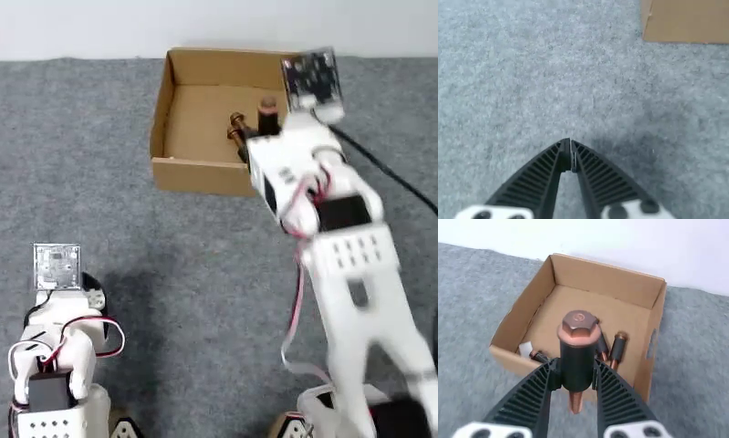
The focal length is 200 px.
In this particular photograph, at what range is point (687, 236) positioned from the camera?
322 mm

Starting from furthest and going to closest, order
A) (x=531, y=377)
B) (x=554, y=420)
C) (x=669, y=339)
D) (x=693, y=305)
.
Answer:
(x=693, y=305), (x=669, y=339), (x=554, y=420), (x=531, y=377)

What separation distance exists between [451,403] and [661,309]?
311 millimetres

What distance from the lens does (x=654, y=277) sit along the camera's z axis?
31.4 centimetres

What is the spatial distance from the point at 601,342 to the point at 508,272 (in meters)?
0.240

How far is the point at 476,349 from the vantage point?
31.4 cm

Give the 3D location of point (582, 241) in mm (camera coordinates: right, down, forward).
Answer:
(-9, -158, 372)

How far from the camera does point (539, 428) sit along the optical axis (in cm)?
7.9

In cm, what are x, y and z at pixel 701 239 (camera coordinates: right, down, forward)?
(17.8, -13.8, 32.0)

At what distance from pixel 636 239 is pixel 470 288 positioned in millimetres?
309

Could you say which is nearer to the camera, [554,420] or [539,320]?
[554,420]

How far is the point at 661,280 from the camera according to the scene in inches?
12.24

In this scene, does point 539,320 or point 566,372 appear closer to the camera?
point 566,372

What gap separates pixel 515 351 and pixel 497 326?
63 mm

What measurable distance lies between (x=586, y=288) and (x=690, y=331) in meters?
0.194

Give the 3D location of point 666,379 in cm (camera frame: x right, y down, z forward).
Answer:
(11.3, 7.4, 29.7)

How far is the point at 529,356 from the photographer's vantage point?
0.976 ft

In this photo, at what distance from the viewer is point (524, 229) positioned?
0.380 metres

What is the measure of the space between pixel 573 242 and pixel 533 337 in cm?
19.0

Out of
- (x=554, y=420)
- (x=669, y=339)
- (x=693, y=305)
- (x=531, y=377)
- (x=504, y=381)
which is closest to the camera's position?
(x=531, y=377)

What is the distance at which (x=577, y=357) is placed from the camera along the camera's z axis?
4.22 inches

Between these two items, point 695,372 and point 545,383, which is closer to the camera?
point 545,383

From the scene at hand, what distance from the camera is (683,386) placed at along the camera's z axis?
29.2 centimetres
